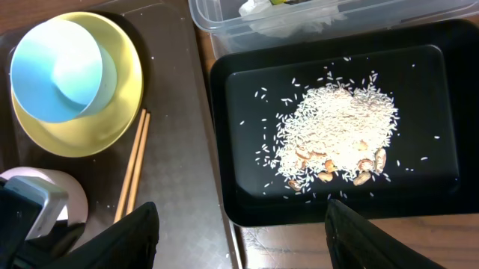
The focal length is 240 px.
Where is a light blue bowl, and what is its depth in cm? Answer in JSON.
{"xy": [62, 68], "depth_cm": 32.6}
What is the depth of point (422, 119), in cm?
26.8
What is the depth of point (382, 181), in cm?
27.3
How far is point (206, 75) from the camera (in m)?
0.303
